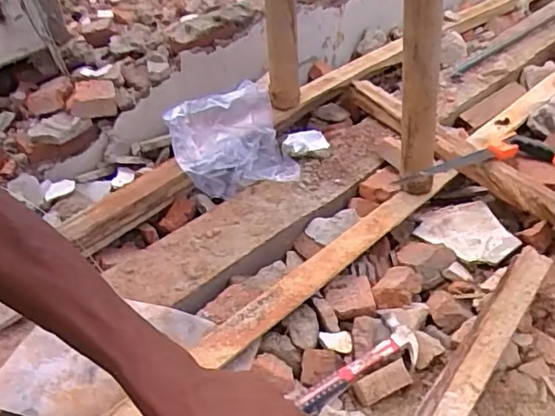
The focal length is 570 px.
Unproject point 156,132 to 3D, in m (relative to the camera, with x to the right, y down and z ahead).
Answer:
(-0.297, -0.186, 1.393)

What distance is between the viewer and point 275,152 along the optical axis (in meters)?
1.338

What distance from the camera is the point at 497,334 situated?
85.8cm

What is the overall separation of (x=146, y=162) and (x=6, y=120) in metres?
0.405

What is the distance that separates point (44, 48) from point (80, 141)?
380 millimetres

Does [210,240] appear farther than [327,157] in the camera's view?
No

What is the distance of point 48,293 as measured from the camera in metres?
0.358

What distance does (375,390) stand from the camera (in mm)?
868

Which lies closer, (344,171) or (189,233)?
(189,233)

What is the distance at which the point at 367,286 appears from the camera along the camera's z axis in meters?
1.032

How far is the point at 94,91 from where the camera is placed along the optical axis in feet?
4.656

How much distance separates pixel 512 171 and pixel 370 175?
0.294 m

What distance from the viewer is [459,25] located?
1888 millimetres

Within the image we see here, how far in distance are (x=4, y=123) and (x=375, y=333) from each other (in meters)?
1.096

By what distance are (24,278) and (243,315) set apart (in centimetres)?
59.7

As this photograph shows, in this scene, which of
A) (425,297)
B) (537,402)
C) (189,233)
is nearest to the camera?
(537,402)

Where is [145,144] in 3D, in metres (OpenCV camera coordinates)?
(-0.322, -0.156, 1.384)

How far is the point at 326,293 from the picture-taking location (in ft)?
3.384

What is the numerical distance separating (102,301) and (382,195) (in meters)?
0.929

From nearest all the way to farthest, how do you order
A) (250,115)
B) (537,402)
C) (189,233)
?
(537,402) < (189,233) < (250,115)

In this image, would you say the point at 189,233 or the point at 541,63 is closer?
the point at 189,233

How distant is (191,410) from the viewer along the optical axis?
1.160ft

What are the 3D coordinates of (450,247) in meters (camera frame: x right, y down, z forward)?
(0.336, 0.076, 1.100)
